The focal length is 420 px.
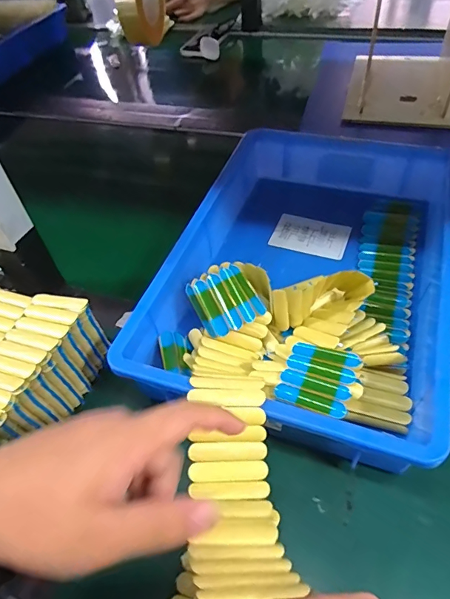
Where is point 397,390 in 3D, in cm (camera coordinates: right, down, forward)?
(16.4, 8.7, 40.5)

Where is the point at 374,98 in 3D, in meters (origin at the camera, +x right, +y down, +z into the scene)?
(0.279, -0.376, 0.794)

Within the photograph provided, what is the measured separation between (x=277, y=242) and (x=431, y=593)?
40.4 cm

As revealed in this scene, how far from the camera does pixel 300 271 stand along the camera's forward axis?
21.46 inches

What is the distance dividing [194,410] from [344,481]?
0.203 m

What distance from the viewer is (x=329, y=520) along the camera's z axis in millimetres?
363

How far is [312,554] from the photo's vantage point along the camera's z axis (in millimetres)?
350

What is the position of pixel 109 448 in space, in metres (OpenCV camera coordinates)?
(-0.062, 0.080, 0.227)

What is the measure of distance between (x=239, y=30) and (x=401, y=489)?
1.147 m

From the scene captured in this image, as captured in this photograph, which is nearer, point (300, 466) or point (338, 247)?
point (300, 466)

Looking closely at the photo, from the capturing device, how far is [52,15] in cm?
107.9

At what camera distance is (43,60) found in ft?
3.666

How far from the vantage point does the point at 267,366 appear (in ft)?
1.348

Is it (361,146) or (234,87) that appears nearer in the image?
(361,146)

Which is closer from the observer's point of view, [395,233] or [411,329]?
[411,329]

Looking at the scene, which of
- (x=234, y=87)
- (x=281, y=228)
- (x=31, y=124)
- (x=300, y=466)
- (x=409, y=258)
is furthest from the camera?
(x=234, y=87)

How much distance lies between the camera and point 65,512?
209 mm

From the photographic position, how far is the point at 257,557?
0.276 metres

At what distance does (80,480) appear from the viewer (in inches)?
8.48

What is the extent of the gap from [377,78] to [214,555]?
91.5cm

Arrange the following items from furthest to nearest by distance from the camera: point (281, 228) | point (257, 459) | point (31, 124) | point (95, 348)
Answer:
point (31, 124)
point (281, 228)
point (95, 348)
point (257, 459)

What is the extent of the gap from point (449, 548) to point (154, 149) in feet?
3.094

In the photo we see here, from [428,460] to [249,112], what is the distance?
3.876 feet
